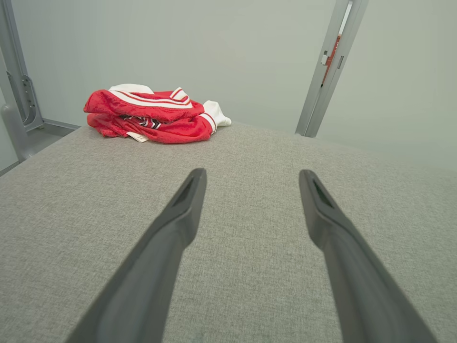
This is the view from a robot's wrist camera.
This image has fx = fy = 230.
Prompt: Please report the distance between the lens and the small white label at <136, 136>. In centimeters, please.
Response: The range from the camera to the small white label at <136, 136> is 34.5 centimeters.

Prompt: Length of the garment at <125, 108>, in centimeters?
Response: Measured along its longest side, the garment at <125, 108> is about 22.8 centimeters.

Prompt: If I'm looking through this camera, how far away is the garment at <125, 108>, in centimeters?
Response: The distance between the lens and the garment at <125, 108> is 33.3 centimeters.

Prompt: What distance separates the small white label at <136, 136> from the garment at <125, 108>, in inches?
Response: Straight-line distance, the small white label at <136, 136> to the garment at <125, 108>: 1.6 inches.

